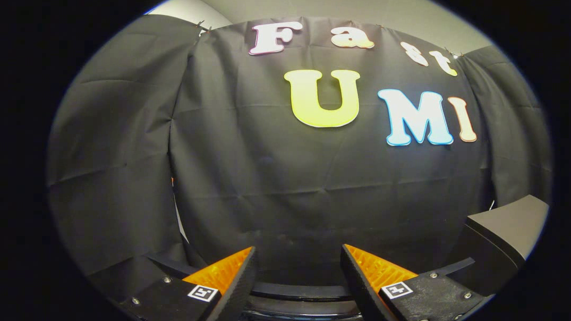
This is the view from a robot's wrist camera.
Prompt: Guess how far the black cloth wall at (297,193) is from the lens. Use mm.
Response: Looks like 639 mm.

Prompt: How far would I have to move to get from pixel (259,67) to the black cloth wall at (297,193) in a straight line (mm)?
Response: I get 649 mm.

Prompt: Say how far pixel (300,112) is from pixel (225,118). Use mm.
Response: That's roughly 292 mm.

